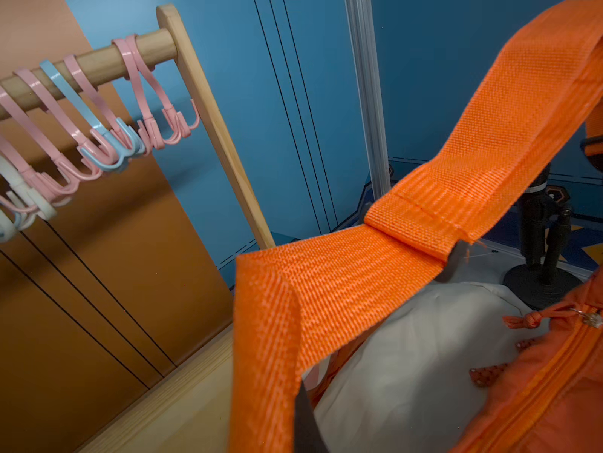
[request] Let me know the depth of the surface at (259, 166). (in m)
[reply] 0.617 m
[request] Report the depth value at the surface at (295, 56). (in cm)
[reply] 59.8 cm
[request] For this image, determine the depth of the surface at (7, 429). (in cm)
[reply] 43.9 cm
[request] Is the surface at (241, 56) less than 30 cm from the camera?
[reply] Nope
